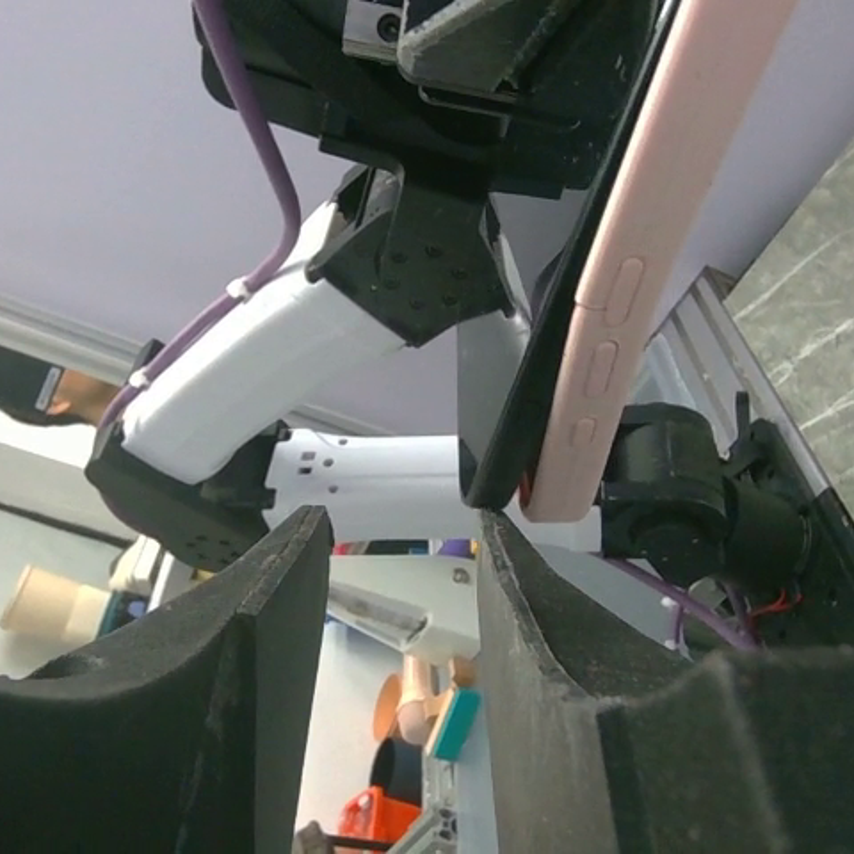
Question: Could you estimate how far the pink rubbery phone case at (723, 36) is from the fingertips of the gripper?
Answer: approximately 0.098 meters

